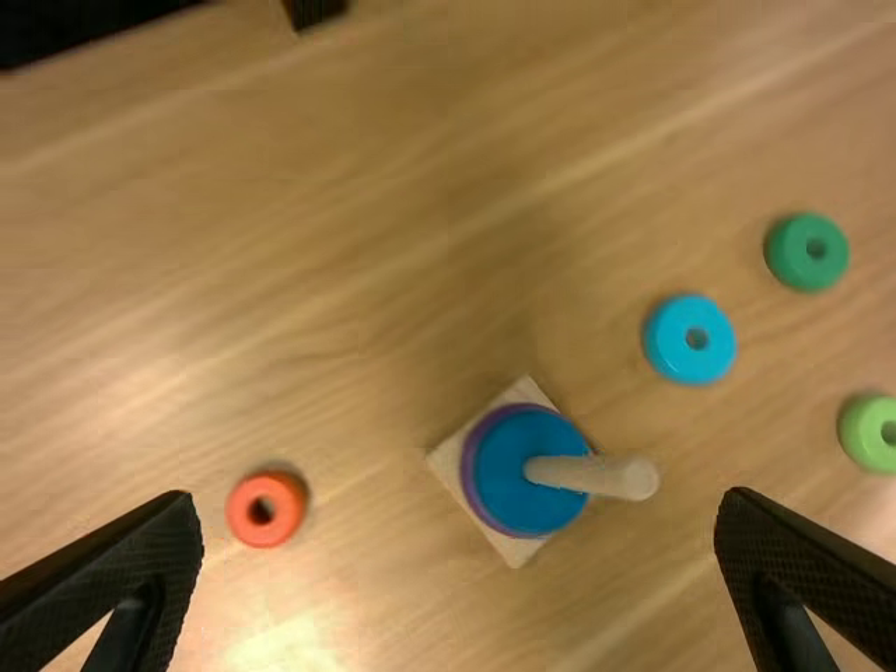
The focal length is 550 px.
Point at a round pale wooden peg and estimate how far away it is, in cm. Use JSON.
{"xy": [609, 476], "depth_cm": 18.7}
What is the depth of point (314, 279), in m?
0.363
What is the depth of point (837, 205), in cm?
42.6
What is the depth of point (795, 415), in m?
0.384
